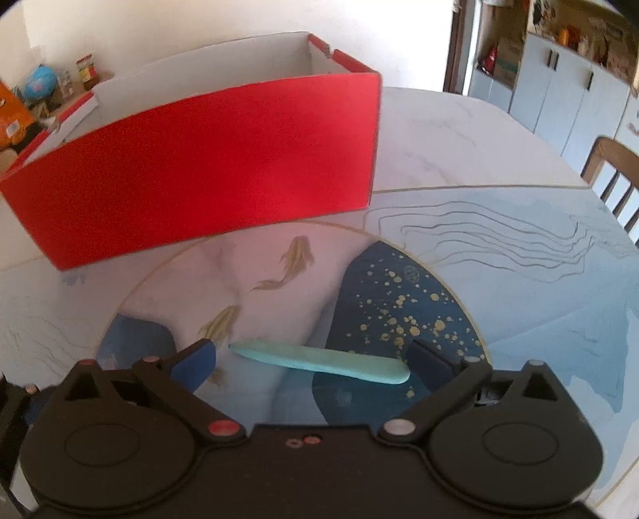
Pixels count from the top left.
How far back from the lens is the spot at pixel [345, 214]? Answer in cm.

22.0 centimeters

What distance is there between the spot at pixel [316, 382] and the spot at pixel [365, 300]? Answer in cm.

5.7 centimeters

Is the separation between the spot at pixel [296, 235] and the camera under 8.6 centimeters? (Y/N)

N

